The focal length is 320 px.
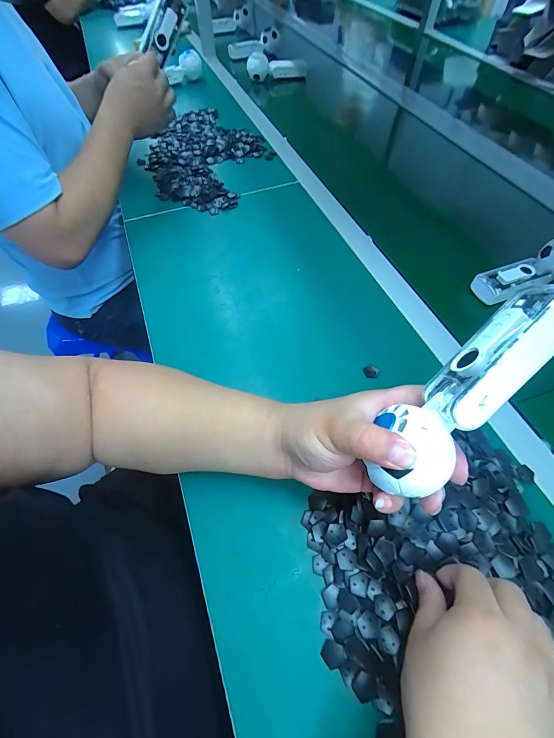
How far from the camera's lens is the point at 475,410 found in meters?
0.208

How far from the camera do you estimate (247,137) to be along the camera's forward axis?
69.9 cm

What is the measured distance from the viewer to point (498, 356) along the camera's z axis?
203 millimetres

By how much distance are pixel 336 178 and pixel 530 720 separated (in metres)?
1.549

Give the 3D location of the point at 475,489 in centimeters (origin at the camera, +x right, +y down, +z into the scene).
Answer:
(19.5, 11.9, 31.3)

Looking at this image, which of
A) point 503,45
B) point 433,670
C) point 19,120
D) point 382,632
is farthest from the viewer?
point 503,45

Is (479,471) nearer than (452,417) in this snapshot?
No

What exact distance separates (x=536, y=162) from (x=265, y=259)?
104.9 centimetres

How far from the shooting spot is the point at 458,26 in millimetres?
1118

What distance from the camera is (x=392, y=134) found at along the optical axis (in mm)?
1292

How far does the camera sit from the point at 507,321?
0.704ft

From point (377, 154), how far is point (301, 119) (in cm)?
58.3

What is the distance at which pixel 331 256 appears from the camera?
0.489 m

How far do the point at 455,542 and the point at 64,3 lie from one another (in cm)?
225.9

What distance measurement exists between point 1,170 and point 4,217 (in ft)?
0.206

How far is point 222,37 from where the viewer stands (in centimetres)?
107.1

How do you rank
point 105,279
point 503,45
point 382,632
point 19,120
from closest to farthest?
1. point 382,632
2. point 19,120
3. point 105,279
4. point 503,45

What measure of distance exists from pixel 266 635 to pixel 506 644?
18.1cm

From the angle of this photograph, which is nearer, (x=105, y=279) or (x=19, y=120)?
(x=19, y=120)

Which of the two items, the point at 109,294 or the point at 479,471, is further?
the point at 109,294

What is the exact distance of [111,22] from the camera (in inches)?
47.37

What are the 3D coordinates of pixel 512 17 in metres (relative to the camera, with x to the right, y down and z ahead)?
(0.672, -1.005, 0.907)

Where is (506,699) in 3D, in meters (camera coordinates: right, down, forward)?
(0.136, 0.196, 0.188)
